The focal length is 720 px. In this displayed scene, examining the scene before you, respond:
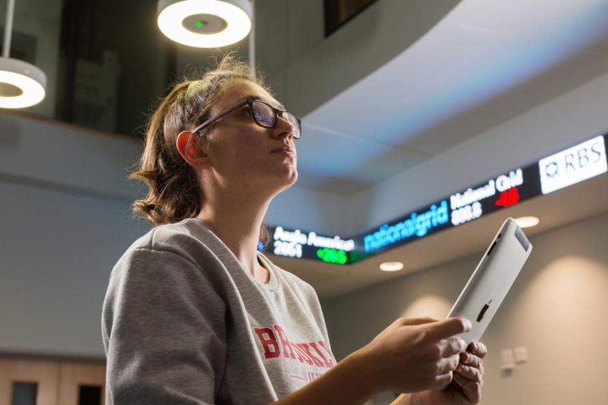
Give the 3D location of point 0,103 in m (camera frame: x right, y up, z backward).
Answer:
(-1.95, 0.64, -4.64)

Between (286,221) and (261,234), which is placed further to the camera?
(286,221)

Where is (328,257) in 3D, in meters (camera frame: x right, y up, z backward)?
(0.21, -0.48, -6.34)

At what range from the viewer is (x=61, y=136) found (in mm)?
6016

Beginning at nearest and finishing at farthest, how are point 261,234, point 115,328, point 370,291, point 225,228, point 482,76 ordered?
point 115,328 < point 225,228 < point 261,234 < point 482,76 < point 370,291

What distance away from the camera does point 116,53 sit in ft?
21.4

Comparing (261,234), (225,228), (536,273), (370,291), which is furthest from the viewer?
(370,291)

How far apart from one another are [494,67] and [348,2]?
125cm

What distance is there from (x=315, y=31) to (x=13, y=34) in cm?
249

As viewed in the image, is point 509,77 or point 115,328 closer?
point 115,328

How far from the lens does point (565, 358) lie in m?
5.28

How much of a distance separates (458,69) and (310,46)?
135 centimetres

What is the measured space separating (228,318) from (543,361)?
4794 mm

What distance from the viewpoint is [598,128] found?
4.76m

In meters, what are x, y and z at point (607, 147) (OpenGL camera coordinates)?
(1.82, 0.33, -4.32)

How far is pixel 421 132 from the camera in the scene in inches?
223

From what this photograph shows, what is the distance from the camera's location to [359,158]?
20.1 ft

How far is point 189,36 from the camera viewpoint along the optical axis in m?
3.82

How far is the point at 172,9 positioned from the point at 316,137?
2180mm

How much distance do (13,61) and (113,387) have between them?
3878 mm

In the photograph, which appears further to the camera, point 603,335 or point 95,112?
point 95,112

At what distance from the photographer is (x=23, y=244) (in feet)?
19.0

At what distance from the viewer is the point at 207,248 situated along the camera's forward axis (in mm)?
1210
